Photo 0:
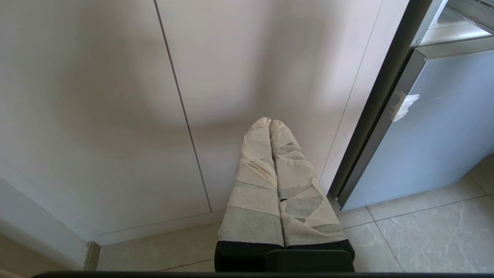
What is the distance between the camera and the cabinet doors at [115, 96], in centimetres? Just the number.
54.6
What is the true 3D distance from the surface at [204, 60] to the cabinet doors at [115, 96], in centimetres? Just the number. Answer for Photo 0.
20.7
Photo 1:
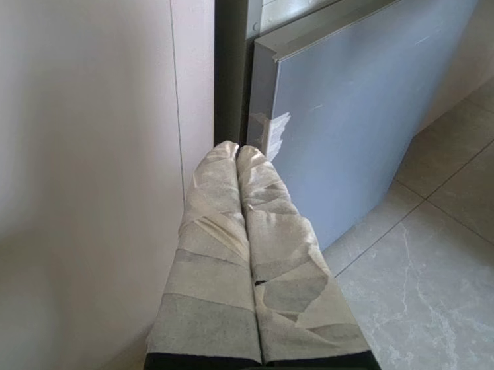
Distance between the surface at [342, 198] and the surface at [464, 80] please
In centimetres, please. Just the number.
76.6
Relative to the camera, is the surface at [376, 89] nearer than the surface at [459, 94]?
Yes.
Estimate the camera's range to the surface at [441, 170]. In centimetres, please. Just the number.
156.1
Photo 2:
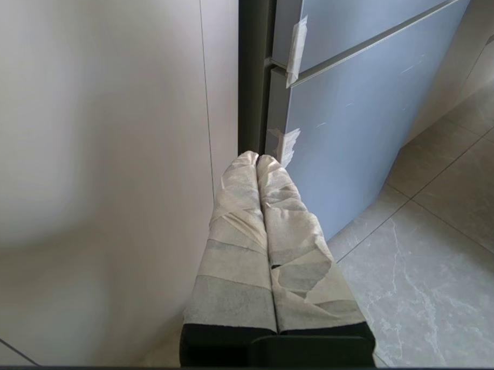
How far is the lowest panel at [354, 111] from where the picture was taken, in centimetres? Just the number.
76.6
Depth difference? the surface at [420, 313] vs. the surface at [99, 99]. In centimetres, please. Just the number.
70.4
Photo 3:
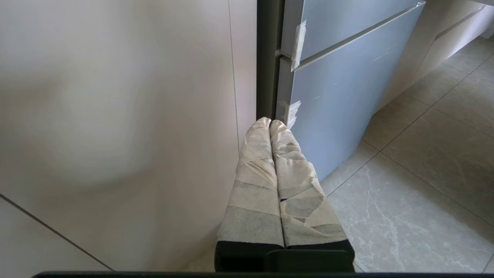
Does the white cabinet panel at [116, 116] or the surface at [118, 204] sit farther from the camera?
surface at [118, 204]
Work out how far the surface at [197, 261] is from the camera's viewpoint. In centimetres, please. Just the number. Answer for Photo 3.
104.3
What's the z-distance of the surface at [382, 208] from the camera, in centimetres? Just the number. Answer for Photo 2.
140.4
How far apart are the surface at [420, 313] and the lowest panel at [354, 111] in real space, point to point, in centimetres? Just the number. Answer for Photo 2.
74.2
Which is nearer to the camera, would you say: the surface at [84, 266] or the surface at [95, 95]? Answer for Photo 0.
surface at [95, 95]
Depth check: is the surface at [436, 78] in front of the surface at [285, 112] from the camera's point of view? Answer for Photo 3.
No.
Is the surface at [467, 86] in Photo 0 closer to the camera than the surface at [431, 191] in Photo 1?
Yes.
